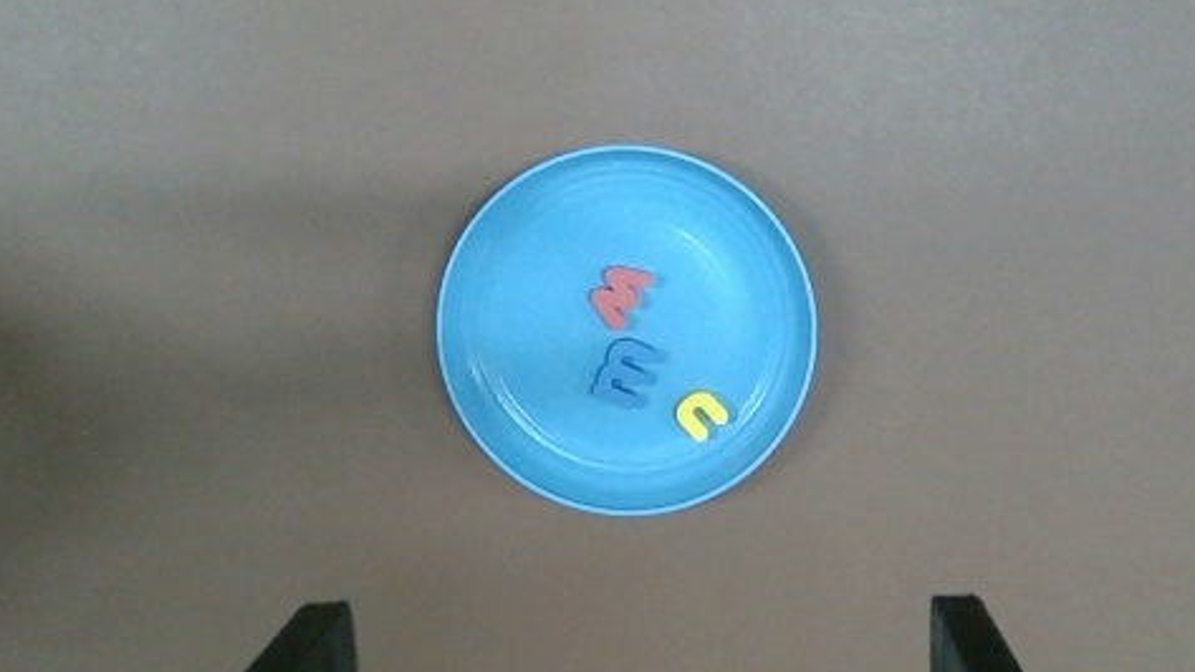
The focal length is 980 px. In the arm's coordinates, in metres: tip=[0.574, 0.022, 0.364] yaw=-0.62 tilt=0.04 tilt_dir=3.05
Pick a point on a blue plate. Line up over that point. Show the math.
Blue plate: pixel (630, 309)
Going straight down, the gripper lands at: (704, 277)
Offset right in the image ≈ -0.039 m
Offset up in the image ≈ -0.017 m
Image right, in the arm's axes = (cos(yaw), sin(yaw)) = (cos(-0.62), sin(-0.62)) = (0.814, -0.581)
Image up, in the arm's axes = (-sin(yaw), cos(yaw)) = (0.581, 0.814)
Move = offset right × image right + offset up × image up = -0.039 × (0.814, -0.581) + (-0.017) × (0.581, 0.814) = (-0.042, 0.009) m
New position = tip + move = (0.574, 0.022) + (-0.042, 0.009) = (0.532, 0.031) m
Length of the move = √((-0.042)² + 0.009²) = 0.043 m
Lined up already (within 0.02 m)? 0.043 ≥ 0.02, so no
